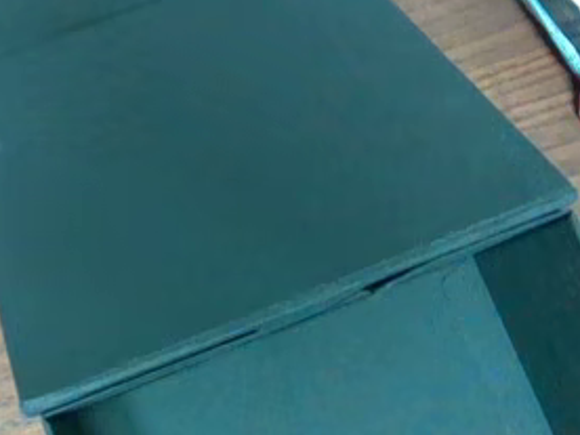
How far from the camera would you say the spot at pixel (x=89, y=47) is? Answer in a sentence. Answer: The camera is separated from the spot at pixel (x=89, y=47) by 30.8 cm.
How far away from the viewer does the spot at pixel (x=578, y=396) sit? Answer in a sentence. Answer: The depth at the spot at pixel (x=578, y=396) is 28.6 cm.
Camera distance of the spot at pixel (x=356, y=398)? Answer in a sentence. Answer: From where the picture was taken, the spot at pixel (x=356, y=398) is about 30.2 cm away.
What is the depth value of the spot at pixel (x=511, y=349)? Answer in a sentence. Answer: Relative to the camera, the spot at pixel (x=511, y=349) sits at a depth of 32.1 cm.
